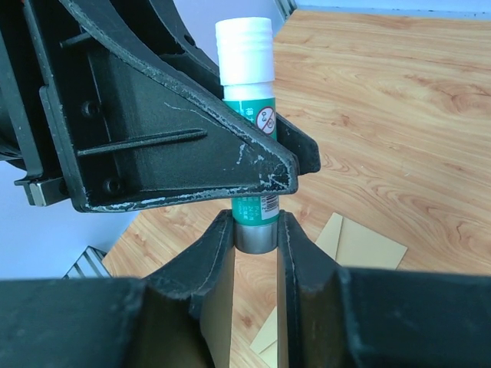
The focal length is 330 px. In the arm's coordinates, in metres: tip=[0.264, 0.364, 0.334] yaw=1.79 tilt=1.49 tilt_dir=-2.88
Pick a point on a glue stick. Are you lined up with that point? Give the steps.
Glue stick: at (245, 36)
Going straight down, the gripper lands at: (241, 221)
Offset right in the image: about 0.037 m
Offset up in the image: about 0.031 m
Image right, in the arm's axes = (cos(yaw), sin(yaw)) = (cos(1.79), sin(1.79)) = (-0.217, 0.976)
Image up, in the arm's axes = (-sin(yaw), cos(yaw)) = (-0.976, -0.217)
Move = offset right * image right + offset up * image up = 0.037 * (-0.217, 0.976) + 0.031 * (-0.976, -0.217) = (-0.038, 0.029) m
Target = tip + move = (0.264, 0.364) + (-0.038, 0.029) = (0.226, 0.393) m
Length of the move = sqrt((-0.038)^2 + 0.029^2) = 0.048 m
Lined up (within 0.02 m)? 0.048 >= 0.02, so no
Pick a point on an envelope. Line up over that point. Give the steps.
Envelope: at (362, 249)
Going straight down, the gripper lands at: (241, 221)
Offset right in the image: about 0.003 m
Offset up in the image: about 0.103 m, ignoring height (the point only appears below the landing spot because of the viewpoint)
Image right, in the arm's axes = (cos(yaw), sin(yaw)) = (cos(1.79), sin(1.79)) = (-0.217, 0.976)
Image up, in the arm's axes = (-sin(yaw), cos(yaw)) = (-0.976, -0.217)
Move = offset right * image right + offset up * image up = 0.003 * (-0.217, 0.976) + 0.103 * (-0.976, -0.217) = (-0.101, -0.019) m
Target = tip + move = (0.264, 0.364) + (-0.101, -0.019) = (0.163, 0.345) m
Length of the move = sqrt((-0.101)^2 + (-0.019)^2) = 0.103 m
Lined up before moving (within 0.02 m)? 0.103 >= 0.02, so no
